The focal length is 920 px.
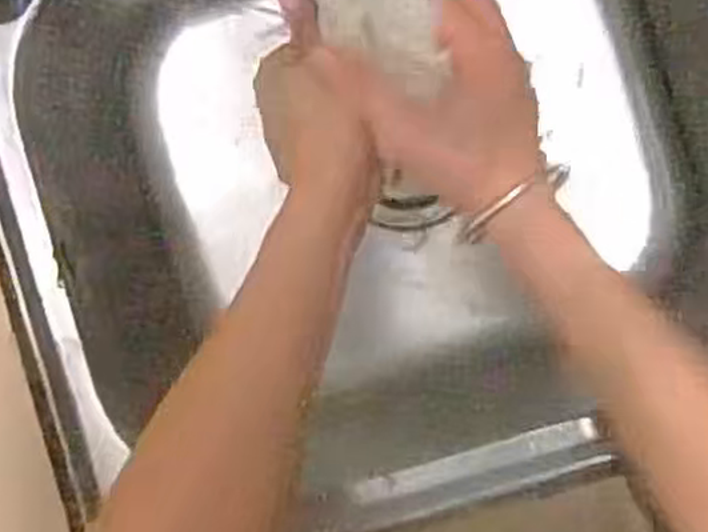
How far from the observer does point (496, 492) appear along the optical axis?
49.9 centimetres

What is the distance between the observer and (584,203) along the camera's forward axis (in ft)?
2.153

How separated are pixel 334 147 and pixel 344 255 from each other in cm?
5.4

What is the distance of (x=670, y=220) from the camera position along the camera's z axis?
2.053 feet

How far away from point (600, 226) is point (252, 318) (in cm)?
32.1

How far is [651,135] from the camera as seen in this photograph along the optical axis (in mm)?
623

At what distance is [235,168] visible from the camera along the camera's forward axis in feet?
2.237

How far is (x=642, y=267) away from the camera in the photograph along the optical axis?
0.635 meters

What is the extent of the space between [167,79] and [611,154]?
32.0cm

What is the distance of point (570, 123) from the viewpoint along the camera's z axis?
65.1 centimetres

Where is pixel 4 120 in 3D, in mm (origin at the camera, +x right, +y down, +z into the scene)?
(-190, -82, 506)

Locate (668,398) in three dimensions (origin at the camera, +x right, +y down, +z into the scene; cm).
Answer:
(13.4, 5.4, 39.1)

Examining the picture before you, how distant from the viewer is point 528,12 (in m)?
0.637

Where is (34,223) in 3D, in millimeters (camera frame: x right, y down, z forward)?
(-173, -26, 510)

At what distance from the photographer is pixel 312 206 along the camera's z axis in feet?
1.442
